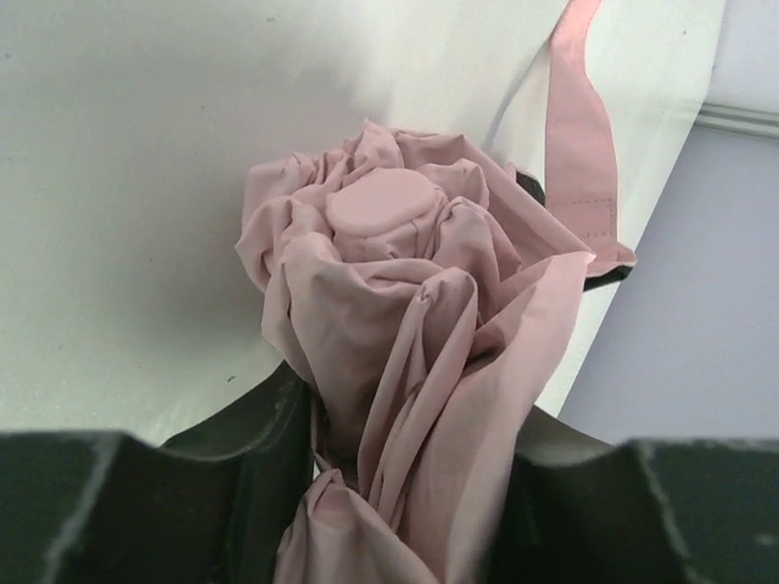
**If I put my fingers on the right side of the umbrella @ (390, 304), from the camera's view, are they between the umbrella @ (390, 304) and the flat pink strap @ (578, 134)?**
yes

**When handing tools across in bottom-to-top image order, which of the umbrella @ (390, 304) or the flat pink strap @ (578, 134) passes over first?**
the umbrella

**To push the umbrella @ (390, 304) toward the flat pink strap @ (578, 134), which side of the umbrella @ (390, 304) does my hand go on, left or right, from the camera's view?**
left

**Would a depth camera at this viewpoint give the flat pink strap @ (578, 134) a greater depth reading than the umbrella @ (390, 304)?**
yes

**If you read the image row by row starting at the top edge, which of the umbrella @ (390, 304) or the flat pink strap @ (578, 134) comes up first?**
the flat pink strap

